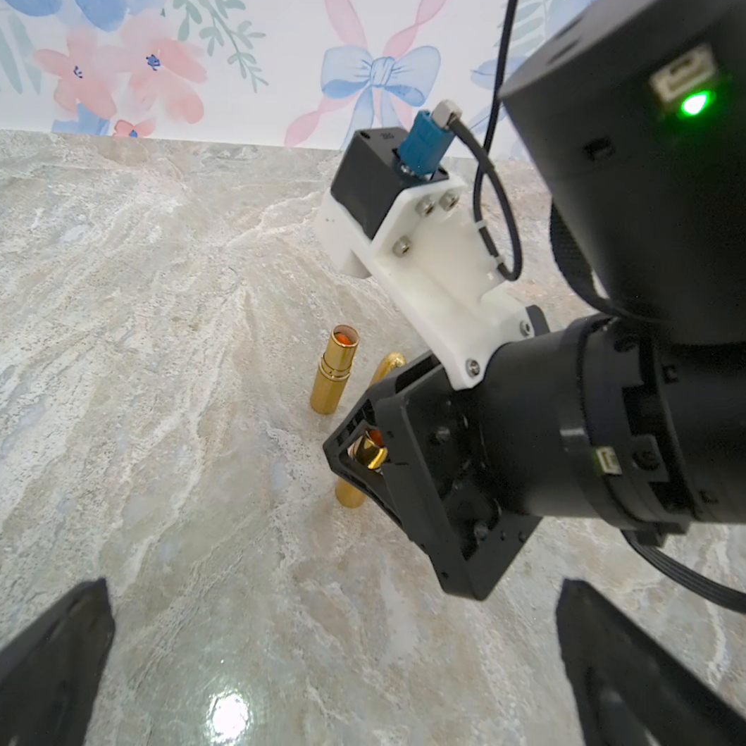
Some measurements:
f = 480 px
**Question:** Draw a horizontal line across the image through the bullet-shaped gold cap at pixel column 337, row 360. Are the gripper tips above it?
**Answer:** No.

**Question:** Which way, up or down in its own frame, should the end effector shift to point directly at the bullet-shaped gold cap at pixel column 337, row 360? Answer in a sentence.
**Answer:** For pointing at the bullet-shaped gold cap at pixel column 337, row 360, the required vertical shift in the end effector's frame is down.

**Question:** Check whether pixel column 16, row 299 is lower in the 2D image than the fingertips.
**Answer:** No.

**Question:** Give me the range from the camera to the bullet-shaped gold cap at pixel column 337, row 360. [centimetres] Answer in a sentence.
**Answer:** The camera depth at the bullet-shaped gold cap at pixel column 337, row 360 is 27 cm.

